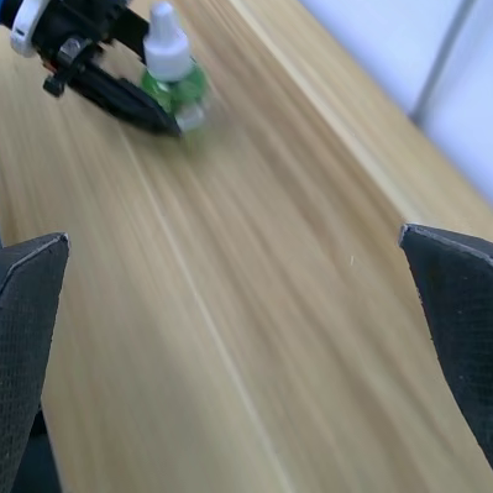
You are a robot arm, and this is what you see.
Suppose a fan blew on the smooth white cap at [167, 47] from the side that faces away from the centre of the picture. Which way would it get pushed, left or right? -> Right.
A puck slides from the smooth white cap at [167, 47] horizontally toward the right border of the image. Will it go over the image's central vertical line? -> Yes.
